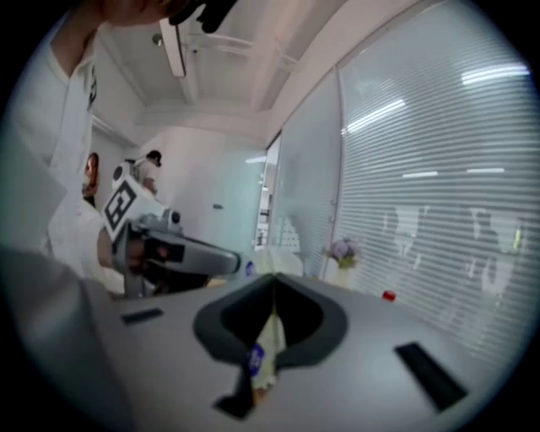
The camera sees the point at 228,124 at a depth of eight feet.
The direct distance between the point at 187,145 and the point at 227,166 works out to three feet.
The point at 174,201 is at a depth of six feet.
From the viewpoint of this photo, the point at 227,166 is seven feet away.
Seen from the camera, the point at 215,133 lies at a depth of seven feet.
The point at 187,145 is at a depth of seven feet.
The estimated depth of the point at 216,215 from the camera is seven feet.
